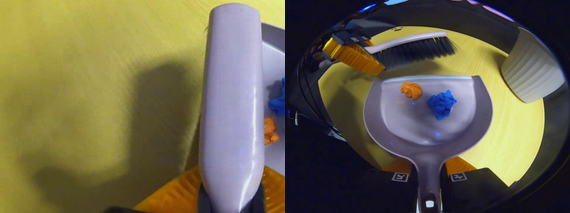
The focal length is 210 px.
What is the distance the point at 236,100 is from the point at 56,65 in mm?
220

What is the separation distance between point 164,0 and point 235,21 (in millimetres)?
188

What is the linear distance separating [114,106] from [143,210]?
0.148m

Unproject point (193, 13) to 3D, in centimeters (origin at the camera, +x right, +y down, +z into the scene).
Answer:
(6.4, -14.7, 25.8)

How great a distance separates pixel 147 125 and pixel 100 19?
0.547ft

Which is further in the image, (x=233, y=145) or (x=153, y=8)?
(x=153, y=8)

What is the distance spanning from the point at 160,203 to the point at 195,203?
0.062 feet

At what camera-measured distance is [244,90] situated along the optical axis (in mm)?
105

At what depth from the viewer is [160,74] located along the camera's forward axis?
23.9cm

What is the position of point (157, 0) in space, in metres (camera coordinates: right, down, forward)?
(0.010, -0.170, 0.264)

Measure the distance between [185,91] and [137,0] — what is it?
0.165 metres

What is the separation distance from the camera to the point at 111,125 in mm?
227

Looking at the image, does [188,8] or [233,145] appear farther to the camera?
[188,8]

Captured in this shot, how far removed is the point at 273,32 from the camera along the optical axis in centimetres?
17.7

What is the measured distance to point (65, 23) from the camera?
0.258m

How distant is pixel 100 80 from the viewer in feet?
0.782

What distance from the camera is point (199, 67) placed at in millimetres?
240

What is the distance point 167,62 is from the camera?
242mm

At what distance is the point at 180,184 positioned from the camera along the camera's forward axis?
0.120m

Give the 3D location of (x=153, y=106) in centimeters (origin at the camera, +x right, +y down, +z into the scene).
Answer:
(1.2, 0.1, 23.0)

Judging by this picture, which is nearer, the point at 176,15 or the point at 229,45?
the point at 229,45
